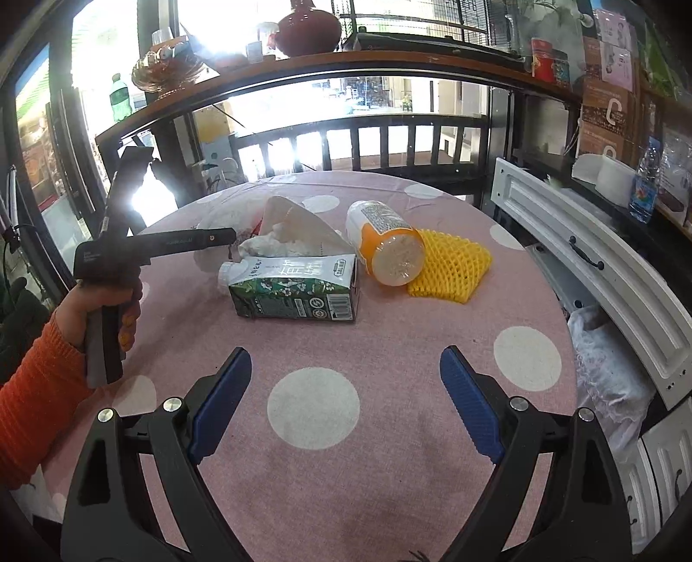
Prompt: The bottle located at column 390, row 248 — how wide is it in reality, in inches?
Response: Looks like 2.1 inches.

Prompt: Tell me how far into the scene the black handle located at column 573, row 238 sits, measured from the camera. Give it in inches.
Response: 16.7 inches or so.

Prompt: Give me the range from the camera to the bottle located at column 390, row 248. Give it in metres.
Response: The depth is 0.225 metres.

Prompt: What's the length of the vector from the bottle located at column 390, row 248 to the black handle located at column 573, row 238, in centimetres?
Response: Roughly 50.4 centimetres in a straight line.

